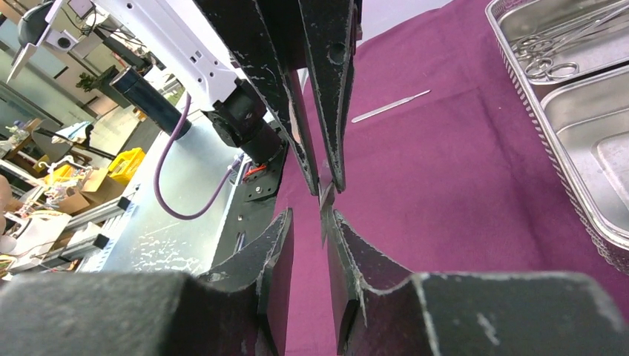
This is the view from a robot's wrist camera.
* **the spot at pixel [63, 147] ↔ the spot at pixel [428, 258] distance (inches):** 167.9
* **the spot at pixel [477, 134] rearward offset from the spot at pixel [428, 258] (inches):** 2.3
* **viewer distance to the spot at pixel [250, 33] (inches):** 4.9
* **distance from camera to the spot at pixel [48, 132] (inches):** 138.9
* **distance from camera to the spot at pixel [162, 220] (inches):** 25.6
